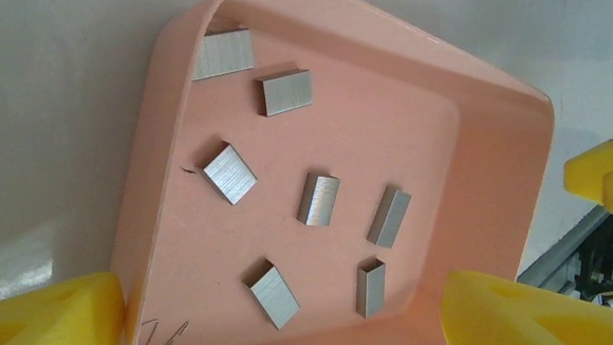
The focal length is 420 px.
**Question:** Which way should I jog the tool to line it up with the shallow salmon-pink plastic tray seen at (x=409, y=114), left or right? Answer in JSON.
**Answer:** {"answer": "right"}

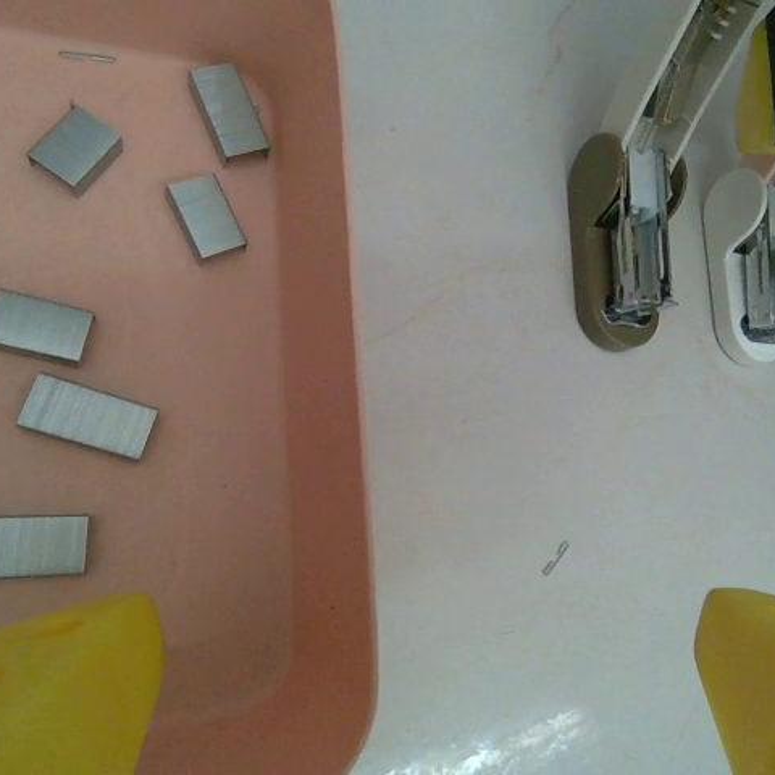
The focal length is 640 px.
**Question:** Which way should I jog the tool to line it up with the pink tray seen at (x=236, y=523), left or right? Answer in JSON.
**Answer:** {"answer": "left"}

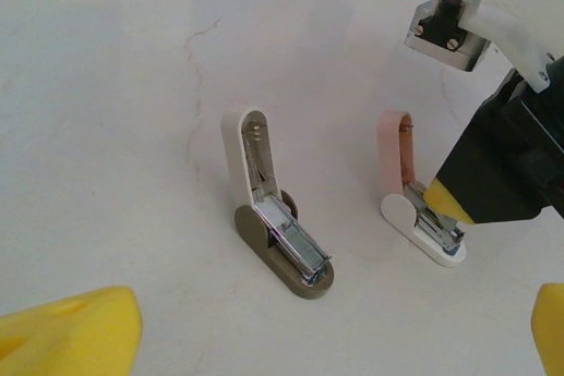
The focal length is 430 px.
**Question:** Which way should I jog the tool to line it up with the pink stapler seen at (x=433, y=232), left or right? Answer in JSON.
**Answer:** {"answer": "right"}

